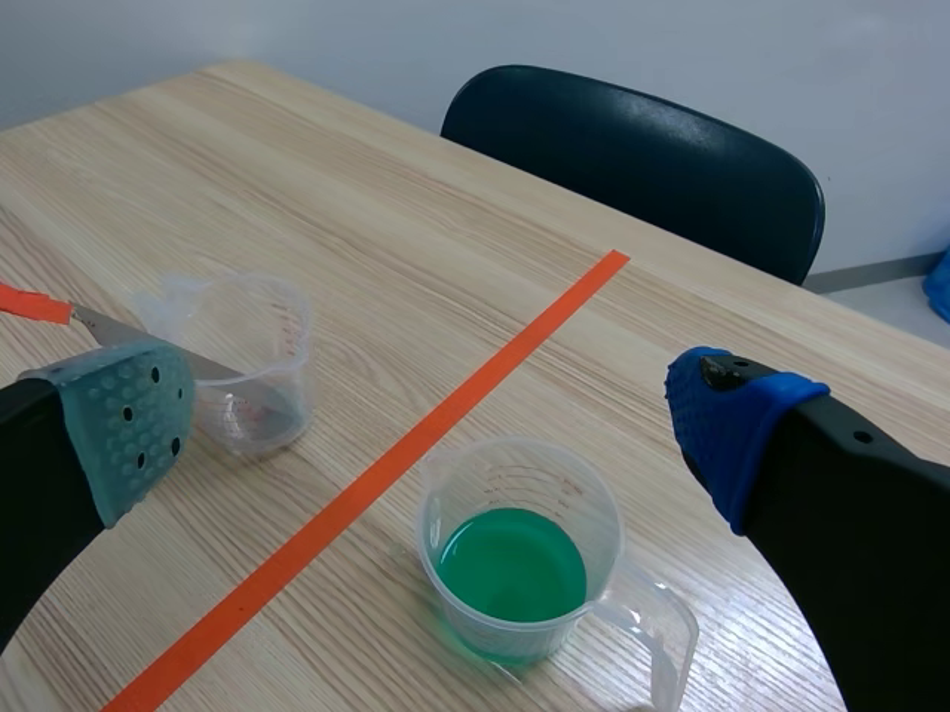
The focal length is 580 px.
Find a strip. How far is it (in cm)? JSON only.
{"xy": [264, 582], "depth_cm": 32.5}
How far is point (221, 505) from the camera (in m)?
0.36
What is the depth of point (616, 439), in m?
0.40
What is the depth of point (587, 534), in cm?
29.9
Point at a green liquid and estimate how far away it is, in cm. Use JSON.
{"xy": [509, 562], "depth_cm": 30.7}
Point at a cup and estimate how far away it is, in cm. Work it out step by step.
Pixel: (506, 473)
Endpoints: (527, 662), (587, 461)
Apparent span = √((587 − 527)² + (662 − 461)²) = 210 px
True span ≈ 10.4 cm
Depth = focal length × true span ÷ apparent span = 580 × 10.4 ÷ 210 = 28.7 cm
